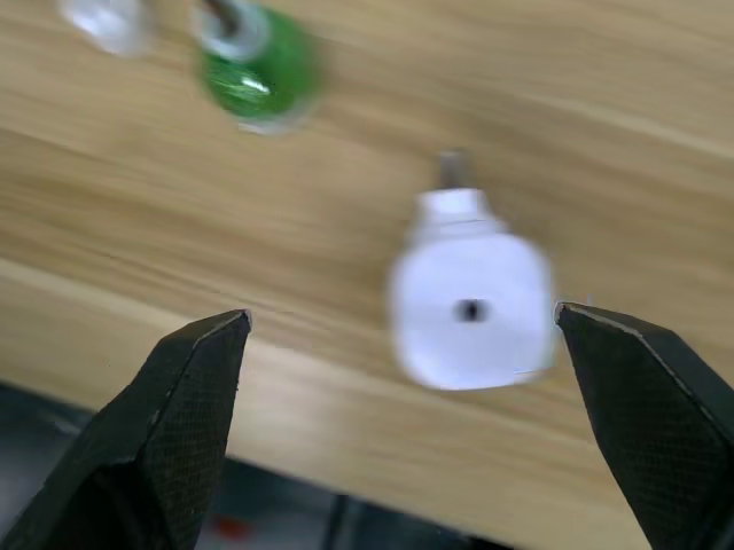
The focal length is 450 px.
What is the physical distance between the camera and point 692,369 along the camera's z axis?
0.221ft

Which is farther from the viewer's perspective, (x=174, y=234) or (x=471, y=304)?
(x=174, y=234)

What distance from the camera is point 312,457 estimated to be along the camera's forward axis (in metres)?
0.185

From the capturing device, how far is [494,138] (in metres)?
0.181

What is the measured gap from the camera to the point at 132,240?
0.189m

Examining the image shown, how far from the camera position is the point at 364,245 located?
0.185 m

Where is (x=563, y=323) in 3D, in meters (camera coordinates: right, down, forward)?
(0.047, 0.011, 0.107)

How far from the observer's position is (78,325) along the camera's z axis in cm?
19.0

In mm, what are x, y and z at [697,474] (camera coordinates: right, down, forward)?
(45, 27, 61)

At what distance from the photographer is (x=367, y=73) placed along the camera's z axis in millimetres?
183

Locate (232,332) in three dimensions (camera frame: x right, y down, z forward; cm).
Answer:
(-2.7, 1.1, 9.0)

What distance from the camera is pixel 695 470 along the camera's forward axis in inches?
2.43

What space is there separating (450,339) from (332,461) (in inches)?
3.76

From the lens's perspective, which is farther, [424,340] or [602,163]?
[602,163]

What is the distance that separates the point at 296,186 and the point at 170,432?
0.137 m

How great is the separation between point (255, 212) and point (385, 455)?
4.48 inches

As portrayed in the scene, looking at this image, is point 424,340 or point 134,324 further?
point 134,324

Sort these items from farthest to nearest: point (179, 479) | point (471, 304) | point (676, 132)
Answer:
1. point (676, 132)
2. point (471, 304)
3. point (179, 479)

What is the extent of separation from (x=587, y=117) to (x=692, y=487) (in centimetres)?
15.7

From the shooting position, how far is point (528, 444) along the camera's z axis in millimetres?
178

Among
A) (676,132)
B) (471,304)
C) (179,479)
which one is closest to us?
(179,479)

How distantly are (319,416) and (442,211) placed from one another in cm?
10.1

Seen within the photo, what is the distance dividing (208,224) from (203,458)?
131 millimetres
